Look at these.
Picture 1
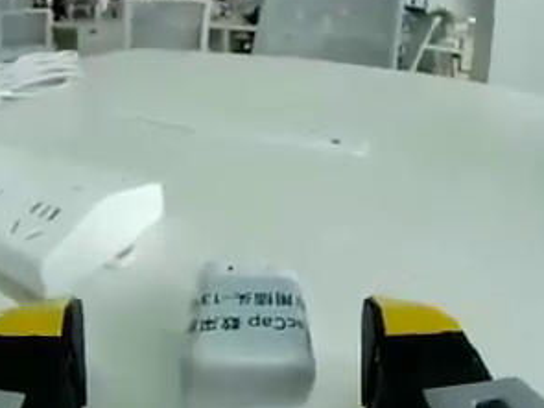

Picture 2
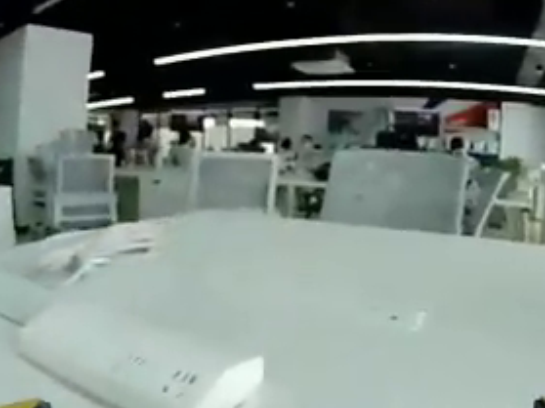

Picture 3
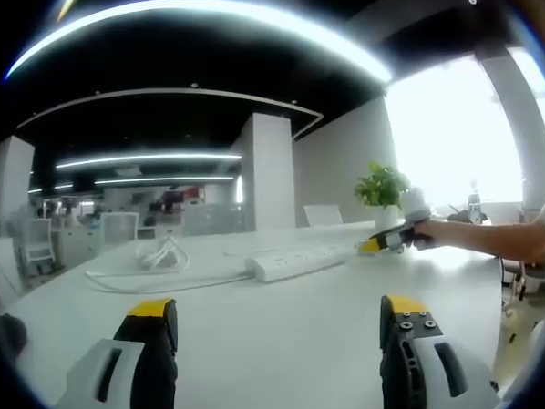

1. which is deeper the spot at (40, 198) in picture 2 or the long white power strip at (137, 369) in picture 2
the spot at (40, 198) in picture 2
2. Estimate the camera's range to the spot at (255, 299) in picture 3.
22.5 cm
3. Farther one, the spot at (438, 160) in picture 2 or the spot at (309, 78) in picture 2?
the spot at (309, 78) in picture 2
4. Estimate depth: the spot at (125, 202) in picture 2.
337.9 cm
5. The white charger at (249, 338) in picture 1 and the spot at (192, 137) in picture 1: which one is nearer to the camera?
the white charger at (249, 338) in picture 1
